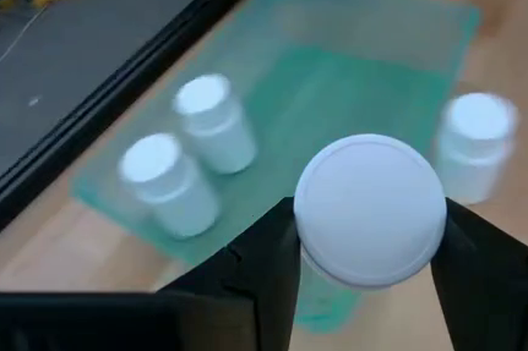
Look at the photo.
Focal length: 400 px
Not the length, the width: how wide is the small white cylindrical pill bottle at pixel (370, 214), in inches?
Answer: about 1.4in
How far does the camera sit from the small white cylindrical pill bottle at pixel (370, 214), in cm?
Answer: about 9.2cm
